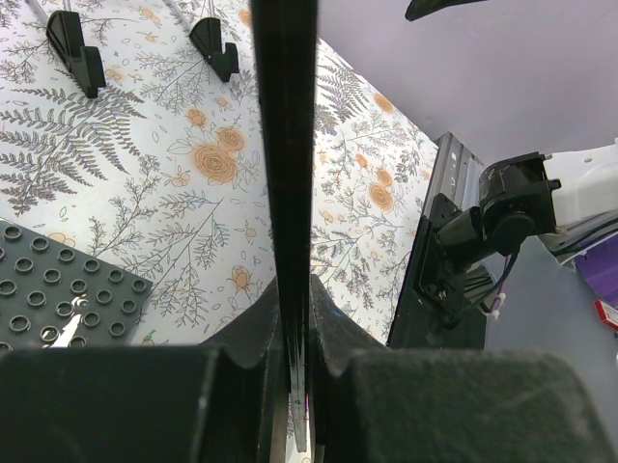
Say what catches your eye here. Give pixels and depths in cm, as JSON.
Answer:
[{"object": "dark perforated plate", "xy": [68, 289], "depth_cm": 23.2}]

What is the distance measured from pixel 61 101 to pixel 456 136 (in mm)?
626

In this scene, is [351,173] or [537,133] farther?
[537,133]

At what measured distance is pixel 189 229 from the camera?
0.311m

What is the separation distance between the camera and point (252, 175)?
0.379m

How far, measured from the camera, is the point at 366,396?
0.035 m

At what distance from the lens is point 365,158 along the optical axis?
1.663 feet

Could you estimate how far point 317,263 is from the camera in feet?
1.204

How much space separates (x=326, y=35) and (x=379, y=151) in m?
0.265

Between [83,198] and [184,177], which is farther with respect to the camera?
[184,177]

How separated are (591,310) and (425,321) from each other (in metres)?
0.466

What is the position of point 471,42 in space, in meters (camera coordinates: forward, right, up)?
(0.586, 0.266, 0.301)

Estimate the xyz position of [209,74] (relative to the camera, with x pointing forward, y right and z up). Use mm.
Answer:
(416, -102, 177)

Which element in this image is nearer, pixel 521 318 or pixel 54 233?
pixel 54 233

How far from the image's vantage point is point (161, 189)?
1.030ft

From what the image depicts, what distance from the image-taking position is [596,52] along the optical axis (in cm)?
53.9

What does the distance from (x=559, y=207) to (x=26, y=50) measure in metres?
0.501

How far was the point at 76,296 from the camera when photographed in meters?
0.233
